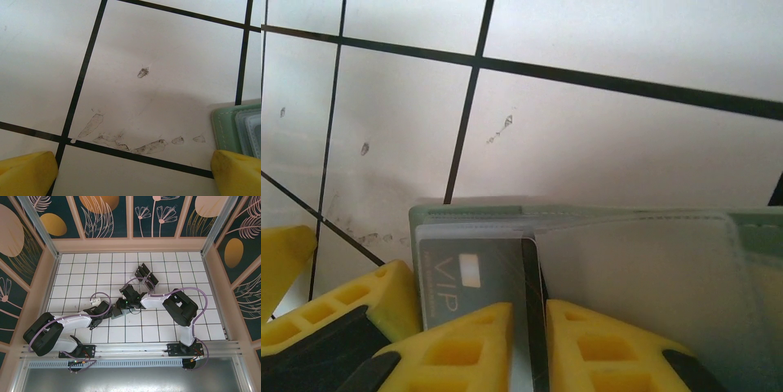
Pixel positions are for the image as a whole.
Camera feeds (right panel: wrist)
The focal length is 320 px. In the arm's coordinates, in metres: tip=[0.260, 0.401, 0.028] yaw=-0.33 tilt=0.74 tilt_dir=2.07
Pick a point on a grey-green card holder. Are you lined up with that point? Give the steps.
Grey-green card holder: at (645, 238)
Going straight down, the gripper lands at: (548, 307)
Error right in the image ≈ 0.029 m
Error up in the image ≈ 0.023 m
Image right, in the arm's axes = (cos(yaw), sin(yaw)) = (cos(-0.33), sin(-0.33)) = (0.946, -0.324)
Image up, in the arm's axes = (-sin(yaw), cos(yaw)) = (0.324, 0.946)
Move = error right · image right + error up · image up = 0.029 · (0.946, -0.324) + 0.023 · (0.324, 0.946) = (0.035, 0.012) m
New position = tip + move = (0.260, 0.401) + (0.035, 0.012) = (0.295, 0.413) m
Length of the move = √(0.035² + 0.012²) = 0.037 m
Lined up (within 0.02 m)? 0.037 ≥ 0.02, so no
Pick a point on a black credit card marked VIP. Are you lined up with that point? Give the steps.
Black credit card marked VIP: at (469, 281)
Going straight down, the gripper lands at: (548, 307)
Error right in the image ≈ -0.030 m
Error up in the image ≈ 0.005 m
Image right, in the arm's axes = (cos(yaw), sin(yaw)) = (cos(-0.33), sin(-0.33)) = (0.946, -0.324)
Image up, in the arm's axes = (-sin(yaw), cos(yaw)) = (0.324, 0.946)
Move = error right · image right + error up · image up = -0.030 · (0.946, -0.324) + 0.005 · (0.324, 0.946) = (-0.027, 0.014) m
New position = tip + move = (0.260, 0.401) + (-0.027, 0.014) = (0.233, 0.415) m
Length of the move = √((-0.027)² + 0.014²) = 0.030 m
Lined up (within 0.02 m)? 0.030 ≥ 0.02, so no
